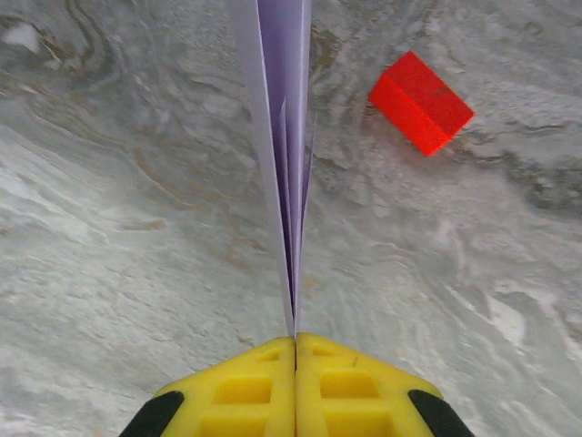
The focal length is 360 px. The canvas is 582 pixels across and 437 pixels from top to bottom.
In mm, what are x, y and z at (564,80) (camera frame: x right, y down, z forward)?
(216, -110, 279)

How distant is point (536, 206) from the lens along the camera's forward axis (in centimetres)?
25.1

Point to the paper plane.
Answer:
(282, 109)

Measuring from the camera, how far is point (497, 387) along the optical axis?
0.723ft

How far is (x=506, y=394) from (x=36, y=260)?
0.294 m

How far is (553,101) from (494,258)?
0.458 ft

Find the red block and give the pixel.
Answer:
(420, 102)

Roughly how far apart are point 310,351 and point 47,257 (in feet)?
0.620

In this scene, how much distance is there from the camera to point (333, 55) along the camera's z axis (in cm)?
25.6

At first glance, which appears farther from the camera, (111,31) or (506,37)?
(506,37)

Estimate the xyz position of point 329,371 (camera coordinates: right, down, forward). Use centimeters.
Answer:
(0.7, 3.1, 7.1)

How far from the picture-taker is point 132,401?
192 mm

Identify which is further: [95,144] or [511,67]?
[511,67]

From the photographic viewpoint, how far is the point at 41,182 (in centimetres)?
21.0

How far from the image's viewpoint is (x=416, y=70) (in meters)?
0.226

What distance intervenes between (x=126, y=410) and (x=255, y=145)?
17.1 cm

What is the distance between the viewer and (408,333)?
0.220m

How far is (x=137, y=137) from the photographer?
224mm

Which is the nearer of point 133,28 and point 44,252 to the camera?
point 44,252
